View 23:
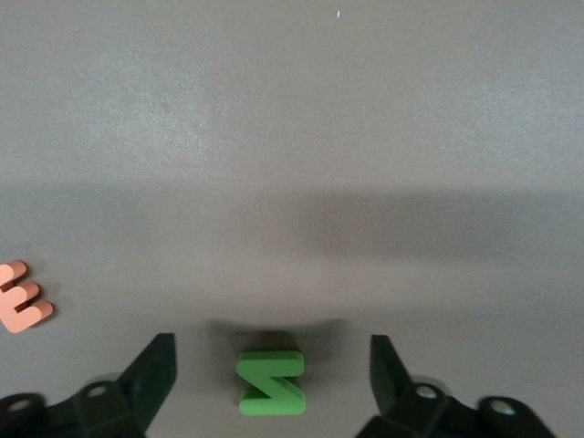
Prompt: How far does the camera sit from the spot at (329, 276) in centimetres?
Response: 16.5

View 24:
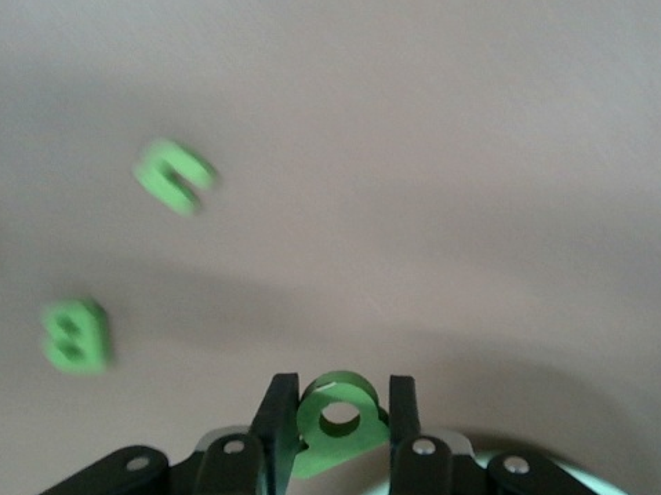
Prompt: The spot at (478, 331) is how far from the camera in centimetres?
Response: 24.5

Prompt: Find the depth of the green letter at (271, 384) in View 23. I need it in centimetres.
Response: 16.5

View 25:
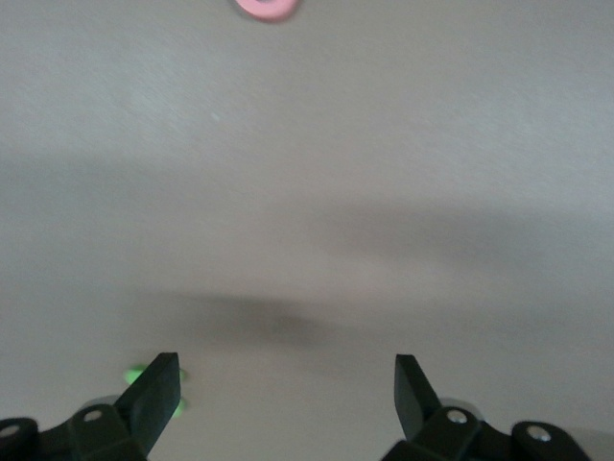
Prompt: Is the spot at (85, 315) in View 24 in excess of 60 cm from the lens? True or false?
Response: False.

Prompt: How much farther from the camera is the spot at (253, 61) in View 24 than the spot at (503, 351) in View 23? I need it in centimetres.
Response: 5.3

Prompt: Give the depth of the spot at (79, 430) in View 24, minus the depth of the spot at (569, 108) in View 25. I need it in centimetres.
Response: 7.9

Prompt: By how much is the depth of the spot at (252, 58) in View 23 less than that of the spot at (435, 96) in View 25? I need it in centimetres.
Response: 4.7

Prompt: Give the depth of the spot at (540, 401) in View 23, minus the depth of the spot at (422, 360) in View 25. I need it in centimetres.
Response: -5.7

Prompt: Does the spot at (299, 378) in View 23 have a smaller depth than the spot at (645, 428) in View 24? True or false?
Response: True.

